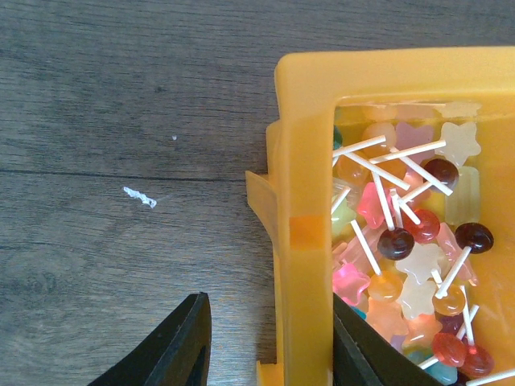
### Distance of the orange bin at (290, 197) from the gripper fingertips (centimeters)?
4.3

